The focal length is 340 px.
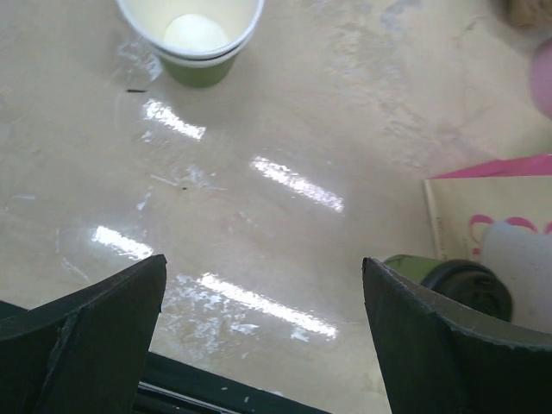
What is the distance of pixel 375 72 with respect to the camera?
0.36 m

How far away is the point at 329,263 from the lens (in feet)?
1.20

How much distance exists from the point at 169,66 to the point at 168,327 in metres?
0.24

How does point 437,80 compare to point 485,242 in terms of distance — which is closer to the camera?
point 485,242

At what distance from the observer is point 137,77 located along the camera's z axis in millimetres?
313

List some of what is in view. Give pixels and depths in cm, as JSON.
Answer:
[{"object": "lidless green cup", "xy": [191, 34], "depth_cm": 29.7}]

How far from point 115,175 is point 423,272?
29.1 centimetres

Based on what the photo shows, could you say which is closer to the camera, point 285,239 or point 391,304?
point 391,304

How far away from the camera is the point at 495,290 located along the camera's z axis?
0.27 m

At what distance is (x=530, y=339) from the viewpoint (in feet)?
0.21

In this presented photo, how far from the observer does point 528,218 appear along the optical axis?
10.80 inches

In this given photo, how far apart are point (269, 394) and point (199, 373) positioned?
80 mm

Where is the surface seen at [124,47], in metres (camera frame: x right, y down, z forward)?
(-0.146, -0.150, 0.309)

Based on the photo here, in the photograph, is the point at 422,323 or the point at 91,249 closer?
the point at 422,323

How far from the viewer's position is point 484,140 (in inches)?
15.56

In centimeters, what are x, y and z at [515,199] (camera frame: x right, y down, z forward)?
(19.7, -0.9, 28.0)

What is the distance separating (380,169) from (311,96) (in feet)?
0.36

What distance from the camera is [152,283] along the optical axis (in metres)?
0.13
